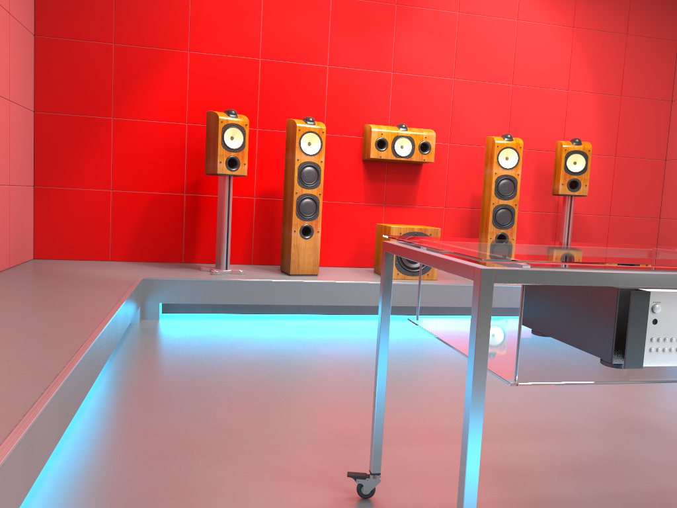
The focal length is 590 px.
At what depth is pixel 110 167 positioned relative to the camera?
13.4ft

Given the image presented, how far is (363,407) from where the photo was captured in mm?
2201

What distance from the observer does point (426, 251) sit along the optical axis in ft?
3.98

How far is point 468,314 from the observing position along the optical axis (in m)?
4.15

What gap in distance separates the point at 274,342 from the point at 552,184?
2.92m

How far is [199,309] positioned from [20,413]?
2.41m

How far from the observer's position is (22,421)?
1284 millimetres

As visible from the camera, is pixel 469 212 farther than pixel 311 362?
Yes

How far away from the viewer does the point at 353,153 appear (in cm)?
445

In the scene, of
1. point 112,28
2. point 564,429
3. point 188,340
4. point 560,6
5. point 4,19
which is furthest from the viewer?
point 560,6

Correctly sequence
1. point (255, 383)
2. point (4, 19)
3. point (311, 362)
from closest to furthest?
1. point (255, 383)
2. point (311, 362)
3. point (4, 19)

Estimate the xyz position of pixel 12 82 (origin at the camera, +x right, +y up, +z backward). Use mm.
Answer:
(-1953, 1029, -3517)

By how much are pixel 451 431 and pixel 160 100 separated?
316cm

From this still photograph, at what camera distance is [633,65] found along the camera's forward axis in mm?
4889

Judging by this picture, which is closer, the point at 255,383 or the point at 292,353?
the point at 255,383

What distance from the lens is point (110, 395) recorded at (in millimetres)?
2193

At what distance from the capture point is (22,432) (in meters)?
1.23

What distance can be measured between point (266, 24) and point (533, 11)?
2126mm

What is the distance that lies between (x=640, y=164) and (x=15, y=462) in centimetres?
514

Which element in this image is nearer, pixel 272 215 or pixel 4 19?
pixel 4 19

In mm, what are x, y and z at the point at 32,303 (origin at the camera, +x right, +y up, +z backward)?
(-1339, -216, -2568)

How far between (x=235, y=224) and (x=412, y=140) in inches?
56.9

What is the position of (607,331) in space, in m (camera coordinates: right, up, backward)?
(0.51, -0.15, -1.11)
